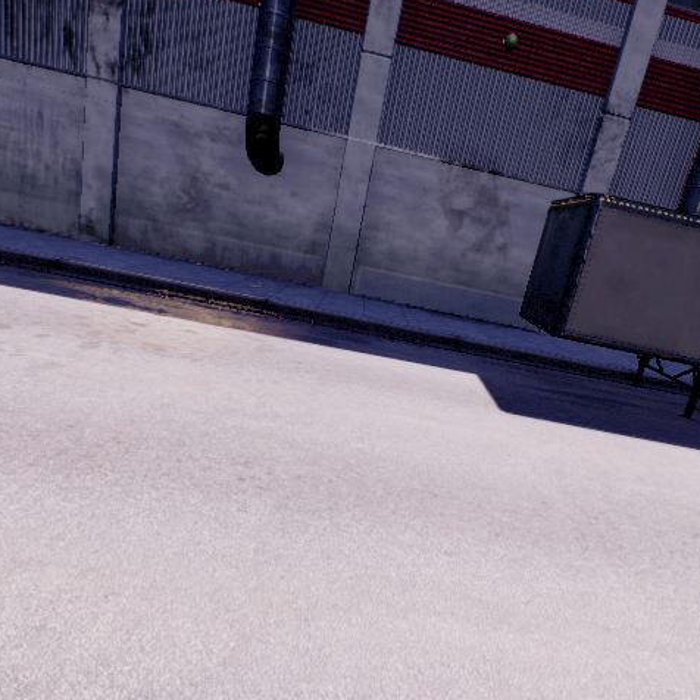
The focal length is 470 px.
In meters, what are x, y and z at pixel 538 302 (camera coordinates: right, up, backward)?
(4.40, 1.10, -10.52)

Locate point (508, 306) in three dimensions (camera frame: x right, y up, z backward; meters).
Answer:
(5.78, 1.56, -16.59)

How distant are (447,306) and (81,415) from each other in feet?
43.6

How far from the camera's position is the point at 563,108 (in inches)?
589

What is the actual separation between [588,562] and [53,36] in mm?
19297

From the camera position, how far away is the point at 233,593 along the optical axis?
3.18m

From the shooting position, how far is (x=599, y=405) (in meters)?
9.40

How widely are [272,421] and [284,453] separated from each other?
0.82 meters

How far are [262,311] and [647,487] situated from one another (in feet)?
29.6

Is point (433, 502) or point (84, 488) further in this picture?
point (433, 502)

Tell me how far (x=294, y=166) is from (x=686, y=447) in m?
13.5

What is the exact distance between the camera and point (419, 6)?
1450 cm

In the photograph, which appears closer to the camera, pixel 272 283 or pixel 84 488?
pixel 84 488

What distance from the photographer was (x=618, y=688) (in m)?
2.84

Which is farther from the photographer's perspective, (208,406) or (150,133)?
(150,133)

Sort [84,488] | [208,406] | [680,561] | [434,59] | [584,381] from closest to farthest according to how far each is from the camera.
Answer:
[84,488]
[680,561]
[208,406]
[584,381]
[434,59]

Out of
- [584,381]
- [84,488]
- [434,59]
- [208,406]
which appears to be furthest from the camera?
[434,59]

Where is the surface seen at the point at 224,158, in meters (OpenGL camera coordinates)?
(-3.97, 6.19, -15.82)

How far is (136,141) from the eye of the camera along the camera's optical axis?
51.9ft

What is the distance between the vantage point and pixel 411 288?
1658 cm

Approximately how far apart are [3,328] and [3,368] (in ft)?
5.74

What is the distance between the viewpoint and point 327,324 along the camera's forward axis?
1184 cm

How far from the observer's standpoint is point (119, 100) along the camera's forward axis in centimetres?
1545
